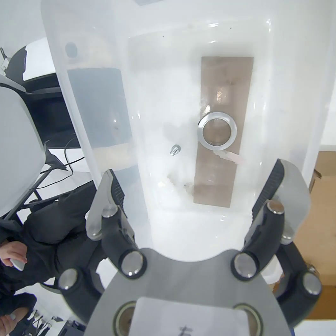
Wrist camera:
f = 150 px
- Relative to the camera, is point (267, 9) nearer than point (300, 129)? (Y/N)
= Y.
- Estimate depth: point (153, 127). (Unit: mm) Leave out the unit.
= 218
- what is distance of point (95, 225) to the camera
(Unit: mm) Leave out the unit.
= 90
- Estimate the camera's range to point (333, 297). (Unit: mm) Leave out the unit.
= 252
